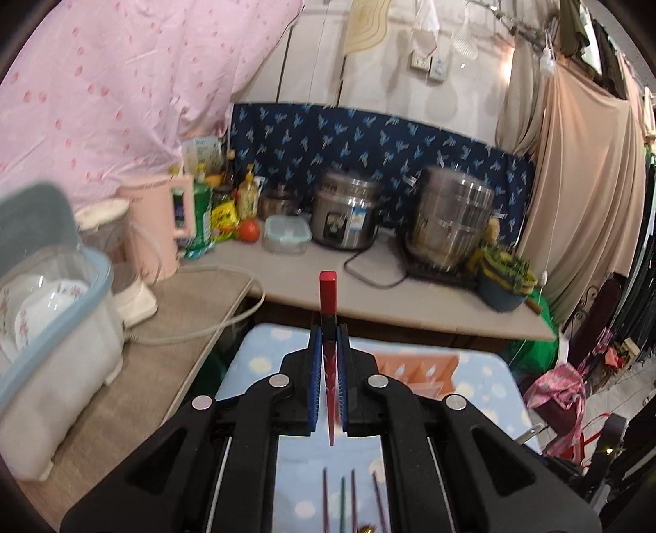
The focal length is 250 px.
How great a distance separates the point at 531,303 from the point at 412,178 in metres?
0.726

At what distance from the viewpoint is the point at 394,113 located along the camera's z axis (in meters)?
0.973

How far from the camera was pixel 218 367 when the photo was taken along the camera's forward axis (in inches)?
24.89

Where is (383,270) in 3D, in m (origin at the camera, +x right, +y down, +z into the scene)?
(0.182, 0.014, 0.823)

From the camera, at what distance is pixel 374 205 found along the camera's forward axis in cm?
84.2

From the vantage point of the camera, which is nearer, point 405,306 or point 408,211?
point 405,306

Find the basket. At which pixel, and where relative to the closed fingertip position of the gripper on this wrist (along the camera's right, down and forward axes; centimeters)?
[414,365], offset (13.9, 12.7, 24.2)

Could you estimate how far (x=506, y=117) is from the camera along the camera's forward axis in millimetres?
850

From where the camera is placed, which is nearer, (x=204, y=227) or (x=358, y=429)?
(x=358, y=429)

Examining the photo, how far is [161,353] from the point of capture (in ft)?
1.160

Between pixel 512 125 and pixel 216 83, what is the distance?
131.2 cm

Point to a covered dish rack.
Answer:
(45, 336)

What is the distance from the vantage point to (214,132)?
929mm

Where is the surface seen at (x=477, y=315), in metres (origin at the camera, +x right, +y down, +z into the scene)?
(0.463, 0.155, 0.679)

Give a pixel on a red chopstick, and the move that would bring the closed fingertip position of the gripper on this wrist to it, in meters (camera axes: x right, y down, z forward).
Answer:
(328, 295), offset (0.000, -0.022, -0.022)

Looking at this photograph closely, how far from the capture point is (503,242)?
954 millimetres

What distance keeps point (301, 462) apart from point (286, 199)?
0.903m

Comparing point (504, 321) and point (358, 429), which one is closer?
point (358, 429)

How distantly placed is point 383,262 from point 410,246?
112 millimetres

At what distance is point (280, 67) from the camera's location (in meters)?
0.898
